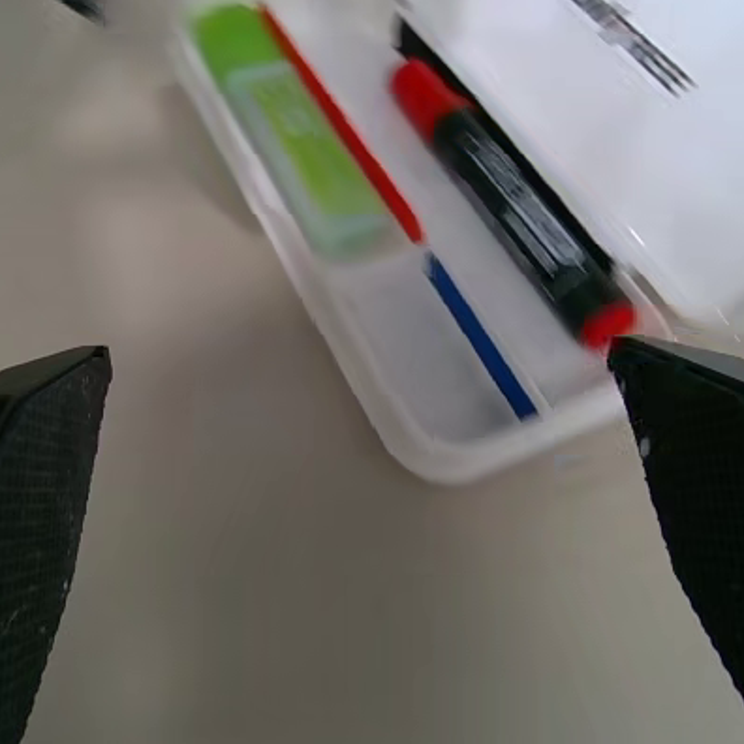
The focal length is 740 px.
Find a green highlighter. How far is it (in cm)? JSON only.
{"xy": [341, 215], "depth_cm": 21.7}
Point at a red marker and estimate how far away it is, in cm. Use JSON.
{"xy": [344, 130], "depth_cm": 23.4}
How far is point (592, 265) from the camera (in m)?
0.21
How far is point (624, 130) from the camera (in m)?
0.22
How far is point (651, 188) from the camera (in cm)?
21.5
